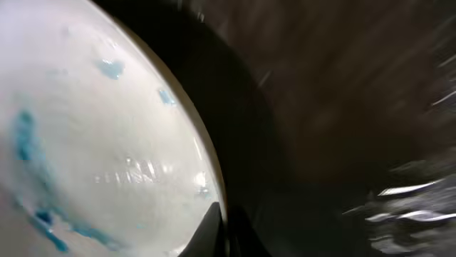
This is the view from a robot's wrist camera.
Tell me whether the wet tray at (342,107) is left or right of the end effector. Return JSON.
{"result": "right"}
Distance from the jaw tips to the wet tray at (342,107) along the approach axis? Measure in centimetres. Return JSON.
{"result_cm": 1.0}
